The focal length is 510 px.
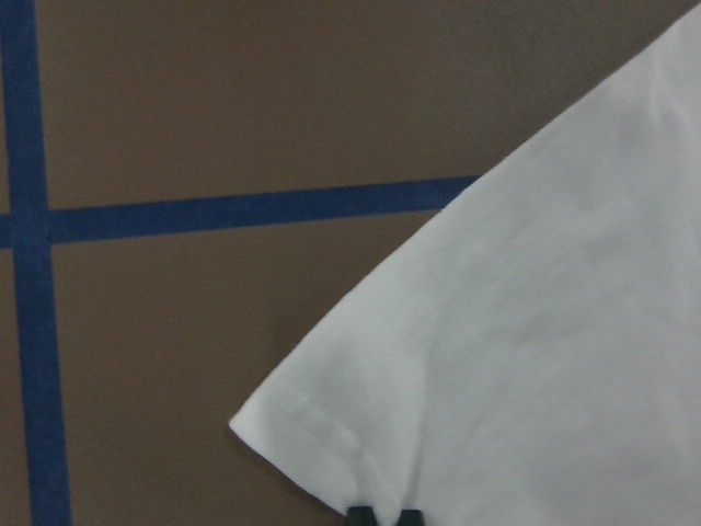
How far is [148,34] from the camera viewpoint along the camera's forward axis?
155 millimetres

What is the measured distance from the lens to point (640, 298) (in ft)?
0.562

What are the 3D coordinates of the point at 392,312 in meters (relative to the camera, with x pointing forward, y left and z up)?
(0.155, -0.013, -0.014)

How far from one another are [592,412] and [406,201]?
9.1 cm

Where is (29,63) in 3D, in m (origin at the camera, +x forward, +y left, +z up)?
(0.149, 0.094, 0.060)

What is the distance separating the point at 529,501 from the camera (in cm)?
15.8

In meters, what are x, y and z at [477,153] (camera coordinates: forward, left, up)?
(0.169, -0.042, 0.037)

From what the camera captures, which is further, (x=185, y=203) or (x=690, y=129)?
(x=690, y=129)

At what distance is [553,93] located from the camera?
0.177 meters

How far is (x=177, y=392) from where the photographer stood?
0.480 ft

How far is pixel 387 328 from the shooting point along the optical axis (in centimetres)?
15.4

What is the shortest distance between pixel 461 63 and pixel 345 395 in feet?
0.379

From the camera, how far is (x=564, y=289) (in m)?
0.167

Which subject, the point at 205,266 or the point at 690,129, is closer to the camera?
the point at 205,266

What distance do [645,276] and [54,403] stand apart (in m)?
0.188

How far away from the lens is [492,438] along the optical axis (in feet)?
0.519

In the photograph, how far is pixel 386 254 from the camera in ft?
0.528

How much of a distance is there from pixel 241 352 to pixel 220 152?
2.38 inches

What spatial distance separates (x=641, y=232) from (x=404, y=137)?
8.8 cm

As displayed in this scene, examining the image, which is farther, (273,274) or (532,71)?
(532,71)

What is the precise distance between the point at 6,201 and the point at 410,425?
13.3cm
